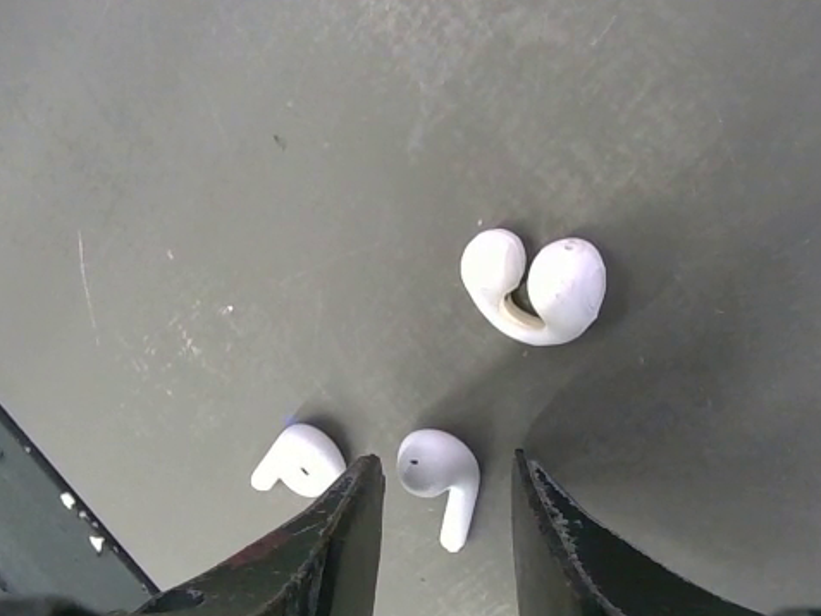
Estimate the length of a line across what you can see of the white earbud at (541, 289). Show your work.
Physical size ≈ 2.7 cm
Endpoints: (464, 280), (602, 297)
Size in the image = √((602 − 464)² + (297 − 280)²) = 139 px
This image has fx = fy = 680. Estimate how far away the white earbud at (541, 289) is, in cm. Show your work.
Depth = focal length × physical size / size in the image = 680 × 2.7 / 139 = 13.2 cm
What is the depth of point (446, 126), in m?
0.133
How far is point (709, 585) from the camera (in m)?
0.142
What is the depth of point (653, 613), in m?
0.070
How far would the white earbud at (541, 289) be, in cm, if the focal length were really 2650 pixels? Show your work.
Depth = focal length × physical size / size in the image = 2650 × 2.7 / 139 = 51.5 cm
